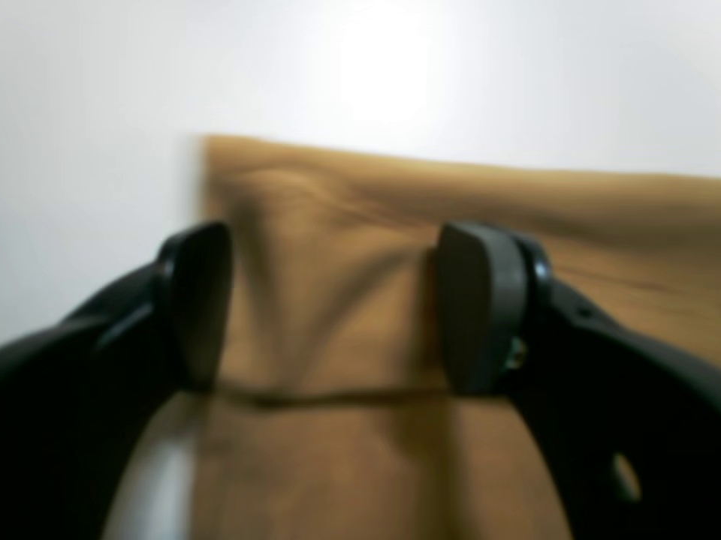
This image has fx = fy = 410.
- In this picture, how far from the camera is the cloth at (330, 248), in inches?
- around 4.6 inches
- Could you work out the distance between the cloth at (330, 248) and the surface at (266, 331), in inches?
- around 1.2 inches
- How much distance lies between the surface at (541, 166) and the surface at (689, 257), point to point, in inches?
- around 2.5 inches
- In terms of depth, which comes first from the camera: the surface at (349, 308) or the surface at (689, 257)?
- the surface at (349, 308)
- Give me the depth of the surface at (411, 105). Give it in inches.
- around 5.7 inches
- the surface at (266, 331) further than 9 inches from cam
(Y/N)
- N
- Which is at less depth: the surface at (541, 166) or the surface at (221, 109)?
- the surface at (221, 109)
- Estimate the true distance between the surface at (686, 73) and the surface at (221, 109). Give it in inches.
- around 6.8 inches
